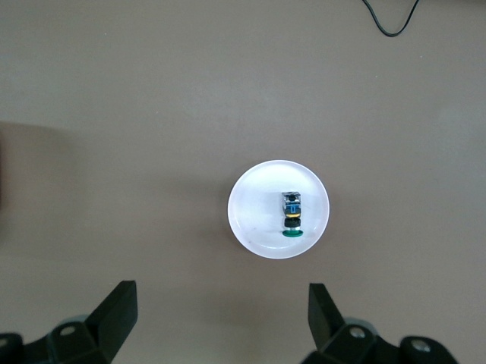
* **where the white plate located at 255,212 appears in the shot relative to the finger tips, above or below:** above
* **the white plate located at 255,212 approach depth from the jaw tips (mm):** 385
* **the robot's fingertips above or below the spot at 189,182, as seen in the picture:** below
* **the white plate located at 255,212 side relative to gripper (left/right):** right
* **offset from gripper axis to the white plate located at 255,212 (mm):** right: 34, down: 40
